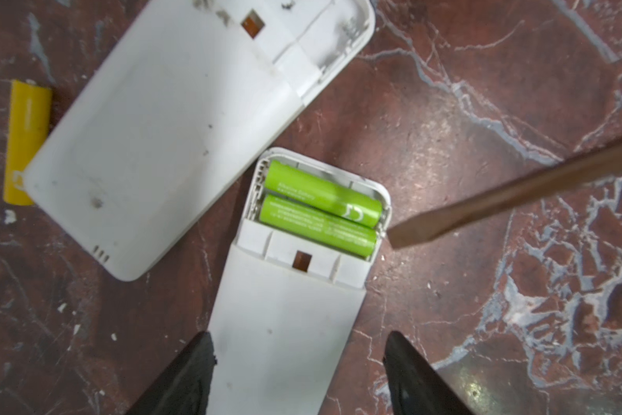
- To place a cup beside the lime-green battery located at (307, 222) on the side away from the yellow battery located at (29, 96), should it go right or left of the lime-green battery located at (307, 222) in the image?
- Right.
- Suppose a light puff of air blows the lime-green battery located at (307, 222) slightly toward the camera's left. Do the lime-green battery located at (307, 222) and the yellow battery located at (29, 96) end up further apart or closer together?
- Closer together.
